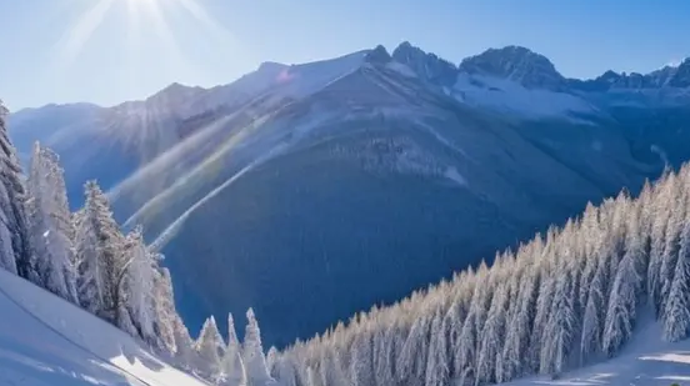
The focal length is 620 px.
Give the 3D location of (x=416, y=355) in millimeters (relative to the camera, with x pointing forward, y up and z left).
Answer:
(76521, -20425, -9091)

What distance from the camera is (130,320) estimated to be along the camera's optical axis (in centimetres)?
3575

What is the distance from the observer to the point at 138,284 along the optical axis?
36.1 meters

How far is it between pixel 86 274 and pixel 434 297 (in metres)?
50.8

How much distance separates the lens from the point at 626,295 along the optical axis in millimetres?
62745

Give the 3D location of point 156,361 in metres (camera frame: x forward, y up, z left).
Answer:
(25.17, -6.71, 7.40)

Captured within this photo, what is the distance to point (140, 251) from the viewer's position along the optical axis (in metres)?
36.8

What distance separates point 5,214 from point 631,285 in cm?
5737

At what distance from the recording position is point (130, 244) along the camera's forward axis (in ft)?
125

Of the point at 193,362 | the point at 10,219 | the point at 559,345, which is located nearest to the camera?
the point at 10,219

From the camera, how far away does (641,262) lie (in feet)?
215

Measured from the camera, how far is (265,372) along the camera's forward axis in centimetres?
4476

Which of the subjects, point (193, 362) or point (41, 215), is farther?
point (193, 362)

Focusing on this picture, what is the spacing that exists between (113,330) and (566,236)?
60520mm

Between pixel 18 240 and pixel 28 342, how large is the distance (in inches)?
738

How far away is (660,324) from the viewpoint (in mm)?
62023

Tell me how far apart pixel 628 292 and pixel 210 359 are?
42708 mm

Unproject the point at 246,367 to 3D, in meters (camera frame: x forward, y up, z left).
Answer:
(44.36, -12.43, 6.88)

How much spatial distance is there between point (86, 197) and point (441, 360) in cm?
4771

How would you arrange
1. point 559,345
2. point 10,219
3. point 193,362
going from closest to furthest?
1. point 10,219
2. point 193,362
3. point 559,345

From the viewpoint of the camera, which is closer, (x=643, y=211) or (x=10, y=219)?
(x=10, y=219)

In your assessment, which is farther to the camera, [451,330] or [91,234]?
[451,330]

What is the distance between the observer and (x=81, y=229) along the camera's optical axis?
3705cm
